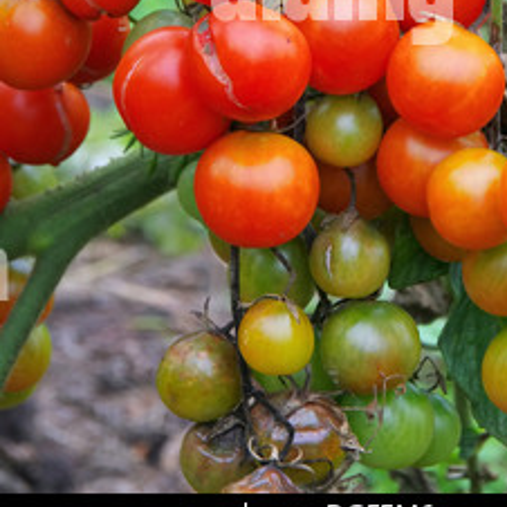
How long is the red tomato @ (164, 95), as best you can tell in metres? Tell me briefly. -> Somewhere around 0.03 m.
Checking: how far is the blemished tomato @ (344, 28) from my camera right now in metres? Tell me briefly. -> Roughly 0.48 m.
